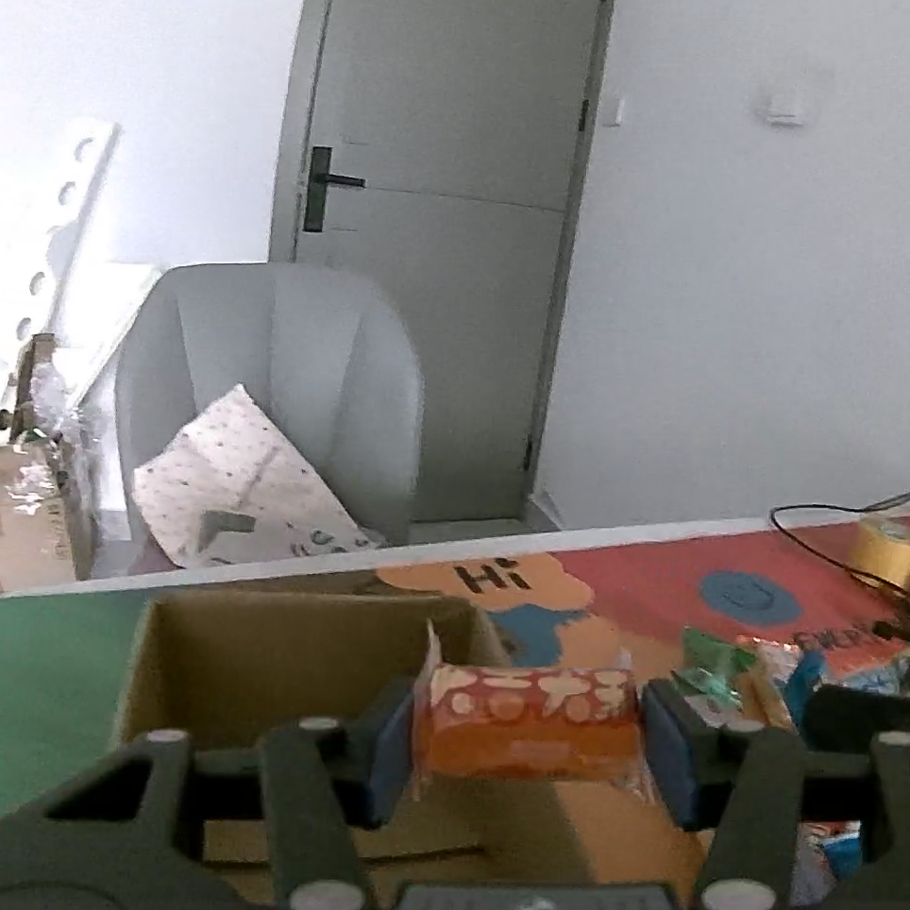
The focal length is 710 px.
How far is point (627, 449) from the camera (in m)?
1.824
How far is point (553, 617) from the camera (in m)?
0.520
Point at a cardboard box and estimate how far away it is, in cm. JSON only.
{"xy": [223, 665], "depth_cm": 30.4}
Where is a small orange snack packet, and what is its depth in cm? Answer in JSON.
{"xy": [491, 720], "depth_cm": 13.5}
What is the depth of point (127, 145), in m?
1.366
